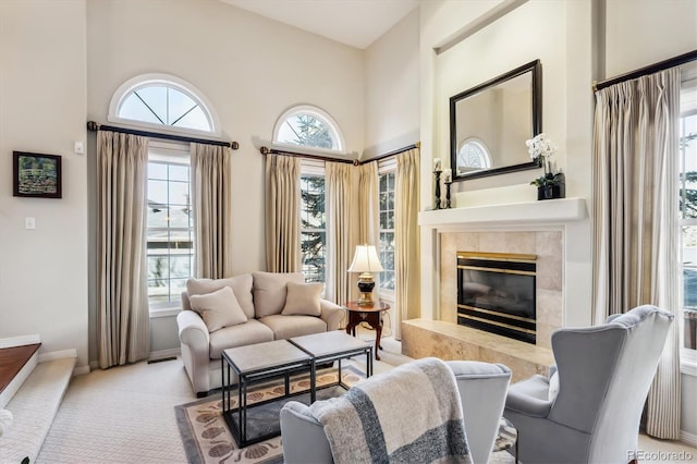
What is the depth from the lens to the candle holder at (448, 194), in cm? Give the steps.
Edges: (448, 180), (447, 208)
Actual size across the view ~ 30.3 cm
Size in the image = sqrt((448 - 447)**2 + (208 - 180)**2) = 28 px
Focal length ~ 360 px
Distance from the camera = focal length * actual size / size in the image = 360 * 30.3 / 28 = 389.6 cm
